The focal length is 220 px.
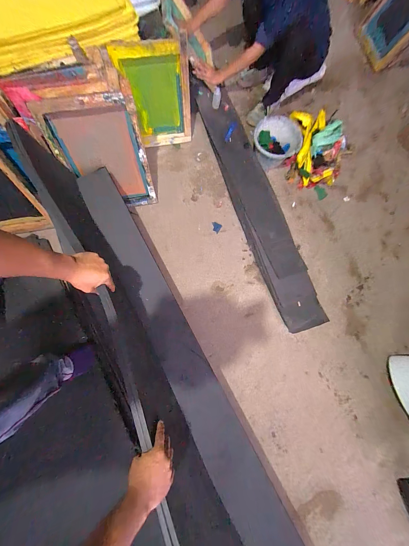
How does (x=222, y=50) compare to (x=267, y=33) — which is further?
(x=222, y=50)

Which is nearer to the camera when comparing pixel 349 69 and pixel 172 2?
pixel 172 2

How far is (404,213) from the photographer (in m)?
1.166

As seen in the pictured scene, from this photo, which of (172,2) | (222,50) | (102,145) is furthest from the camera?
(222,50)

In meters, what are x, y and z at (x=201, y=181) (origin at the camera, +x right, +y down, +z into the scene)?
(-0.014, -0.484, 1.151)

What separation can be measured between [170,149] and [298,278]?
0.934 m

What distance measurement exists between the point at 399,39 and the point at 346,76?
0.267 m

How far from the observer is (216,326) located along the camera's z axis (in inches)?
41.17

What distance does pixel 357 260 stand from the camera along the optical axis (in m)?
1.109

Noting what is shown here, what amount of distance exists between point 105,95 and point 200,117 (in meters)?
0.566

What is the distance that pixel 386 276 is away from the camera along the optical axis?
1100mm

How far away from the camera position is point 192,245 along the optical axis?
1.117m

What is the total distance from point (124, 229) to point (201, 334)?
2.110 feet

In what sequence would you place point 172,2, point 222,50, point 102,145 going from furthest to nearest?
point 222,50, point 172,2, point 102,145

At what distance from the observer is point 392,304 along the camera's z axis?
1.091m

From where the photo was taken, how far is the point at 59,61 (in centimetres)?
77.3

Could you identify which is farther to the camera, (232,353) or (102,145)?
(232,353)

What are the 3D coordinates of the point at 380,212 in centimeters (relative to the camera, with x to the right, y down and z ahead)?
(95.4, -32.6, 118.3)

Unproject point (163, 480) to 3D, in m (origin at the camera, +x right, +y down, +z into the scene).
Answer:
(-0.086, 0.441, 0.463)

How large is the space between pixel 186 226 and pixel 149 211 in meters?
0.203

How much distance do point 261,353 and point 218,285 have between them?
37.0 centimetres

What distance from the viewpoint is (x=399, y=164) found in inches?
47.87

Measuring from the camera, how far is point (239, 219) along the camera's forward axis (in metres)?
1.140
